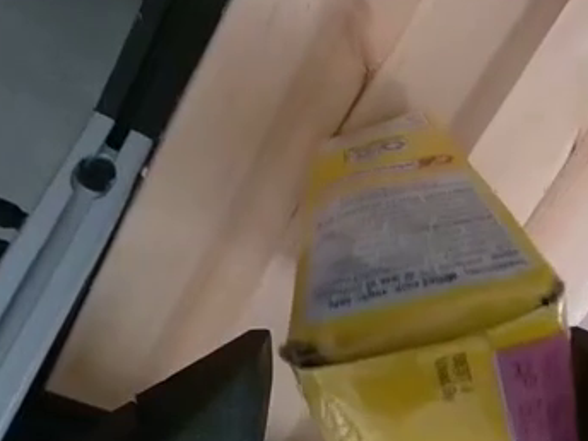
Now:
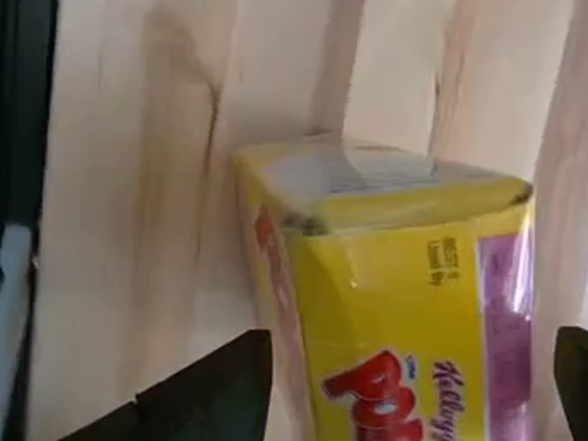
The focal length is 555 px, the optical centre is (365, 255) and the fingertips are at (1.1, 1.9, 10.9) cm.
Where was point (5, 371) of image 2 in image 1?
[89, 267]
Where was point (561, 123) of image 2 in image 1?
out of view
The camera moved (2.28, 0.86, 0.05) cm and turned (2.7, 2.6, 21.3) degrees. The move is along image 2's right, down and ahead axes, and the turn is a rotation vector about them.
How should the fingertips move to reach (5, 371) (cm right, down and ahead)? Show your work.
In image 1: (89, 267)
Lens distortion: small
Corrected for the turn = (89, 267) rotated by (-2.7, -2.6, -21.3) degrees = (84, 400)
Parallax in x = 84 - 5 = 79 px
Pixels from centre = 84 - 365 = -281 px
Depth = (focal length * move right - pixels from centre * move ahead) / parallax = (555 * 2.28 - (-281) * 0.05) / 79 = (1265.4 - (-14.05)) / 79 = 1279.45 / 79 = 16.2 cm
Right of the camera = (x - centre x) * depth / focal length = (5 - 365) * 16.2 / 555 = -10.5 cm
Down from the camera = (y - centre y) * depth / focal length = (371 - 255) * 16.2 / 555 = 3.4 cm
Offset = (right, down, depth) - fingertips = (-10.5, 3.4, 16.2) - (1.1, 1.9, 10.9) = (-11.6, 1.5, 5.3) cm
Between the fingers? no
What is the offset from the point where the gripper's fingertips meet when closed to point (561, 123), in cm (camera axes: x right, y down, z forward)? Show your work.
In image 1: out of view, so can't triangulate
Depth ≈ 23.4 cm
Right of the camera = (x - centre x) * depth / focal length = (561 - 365) * 23.4 / 555 = 8.3 cm
Down from the camera = (y - centre y) * depth / focal length = (123 - 255) * 23.4 / 555 = -5.6 cm
Offset = (right, down, depth) - fingertips = (8.3, -5.6, 23.4) - (1.1, 1.9, 10.9) = (7.2, -7.5, 12.5) cm
Between the fingers? no
